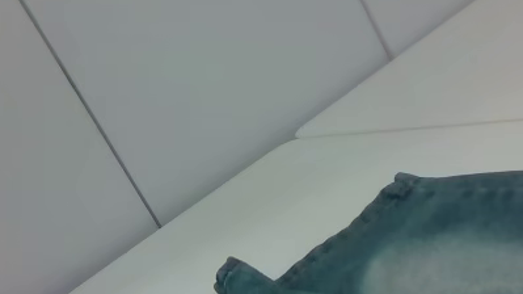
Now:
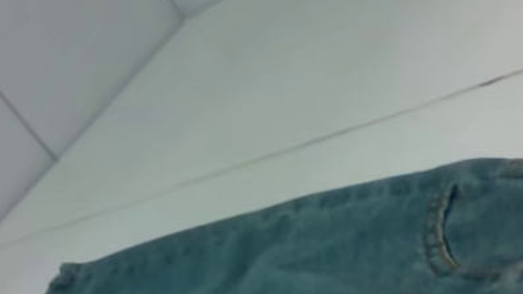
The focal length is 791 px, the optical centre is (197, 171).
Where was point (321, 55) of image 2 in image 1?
out of view
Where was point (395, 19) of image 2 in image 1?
out of view
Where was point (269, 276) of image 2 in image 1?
out of view
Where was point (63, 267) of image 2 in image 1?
[399, 176]
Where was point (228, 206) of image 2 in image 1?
out of view
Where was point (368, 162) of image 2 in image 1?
out of view
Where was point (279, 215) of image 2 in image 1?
out of view
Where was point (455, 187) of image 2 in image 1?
out of view
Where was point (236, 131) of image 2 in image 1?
out of view
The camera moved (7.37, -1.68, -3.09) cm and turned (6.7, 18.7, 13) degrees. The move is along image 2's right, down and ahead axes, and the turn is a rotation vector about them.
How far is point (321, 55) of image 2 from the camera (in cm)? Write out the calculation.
In image 1: out of view, so can't triangulate
Estimated depth: about 75.8 cm
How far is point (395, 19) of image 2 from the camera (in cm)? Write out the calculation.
In image 1: out of view, so can't triangulate
Estimated depth: about 70.7 cm
